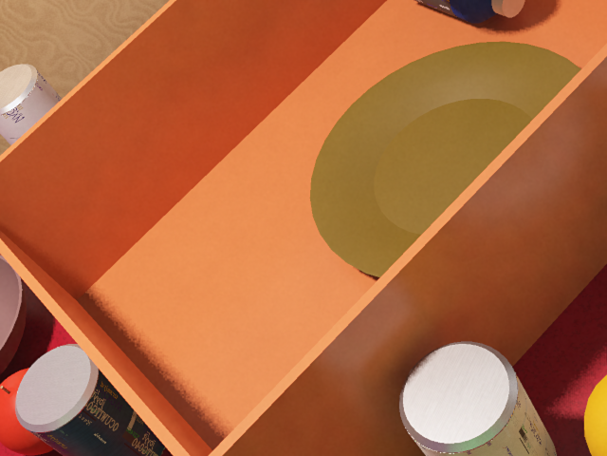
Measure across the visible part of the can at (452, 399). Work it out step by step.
True size: about 7.8 cm
Edges: (399, 399), (529, 399)
Apparent size = 529 - 399 = 130 px
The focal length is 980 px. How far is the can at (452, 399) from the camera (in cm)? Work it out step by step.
Depth = focal length * true size / apparent size = 980 * 7.8 / 130 = 58.8 cm
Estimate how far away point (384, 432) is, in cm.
64.7
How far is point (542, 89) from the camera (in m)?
0.838
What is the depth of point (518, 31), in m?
0.909
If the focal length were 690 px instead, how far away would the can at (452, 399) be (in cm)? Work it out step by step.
Depth = focal length * true size / apparent size = 690 * 7.8 / 130 = 41.4 cm
